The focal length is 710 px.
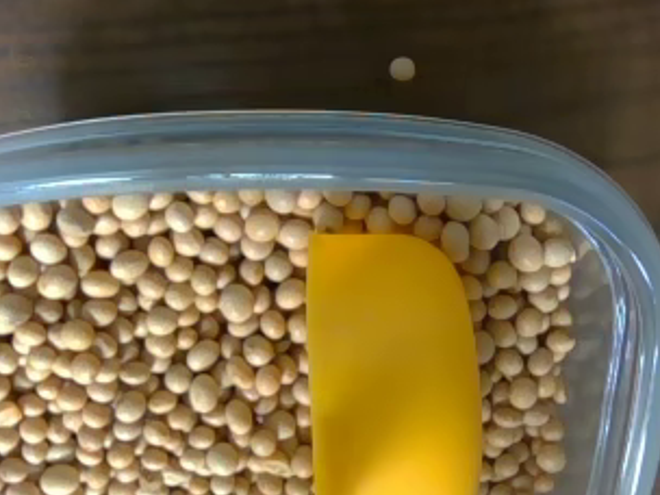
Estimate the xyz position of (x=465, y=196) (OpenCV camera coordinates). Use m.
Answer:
(0.026, -0.010, 0.137)

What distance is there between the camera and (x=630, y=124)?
186 millimetres

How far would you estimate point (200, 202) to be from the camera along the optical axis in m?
0.139

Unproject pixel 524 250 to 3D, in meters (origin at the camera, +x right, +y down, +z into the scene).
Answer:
(0.039, 0.001, 0.141)

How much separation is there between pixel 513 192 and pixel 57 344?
9.6 centimetres

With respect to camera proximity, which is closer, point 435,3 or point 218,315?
point 218,315

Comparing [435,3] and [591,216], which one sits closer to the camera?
[591,216]

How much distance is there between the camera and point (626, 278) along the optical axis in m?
0.127

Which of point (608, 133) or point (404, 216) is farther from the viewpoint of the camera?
point (608, 133)

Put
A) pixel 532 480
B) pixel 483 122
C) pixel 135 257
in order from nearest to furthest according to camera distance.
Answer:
1. pixel 135 257
2. pixel 532 480
3. pixel 483 122

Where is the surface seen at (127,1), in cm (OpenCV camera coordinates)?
(-5.0, -6.1, 17.9)

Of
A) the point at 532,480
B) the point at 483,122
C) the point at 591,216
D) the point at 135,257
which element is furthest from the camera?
the point at 483,122

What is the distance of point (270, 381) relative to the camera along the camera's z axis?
0.511 ft

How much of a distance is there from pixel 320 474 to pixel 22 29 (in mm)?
134

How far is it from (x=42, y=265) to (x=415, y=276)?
0.074 metres

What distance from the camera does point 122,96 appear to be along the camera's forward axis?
0.615ft

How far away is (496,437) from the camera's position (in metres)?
0.160

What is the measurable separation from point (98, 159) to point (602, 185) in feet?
0.289

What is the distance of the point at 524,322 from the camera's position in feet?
0.487

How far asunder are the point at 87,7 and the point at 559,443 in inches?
6.14

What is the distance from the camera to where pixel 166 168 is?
0.123 meters

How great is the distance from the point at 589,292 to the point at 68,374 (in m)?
0.110

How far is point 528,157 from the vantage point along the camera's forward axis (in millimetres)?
123
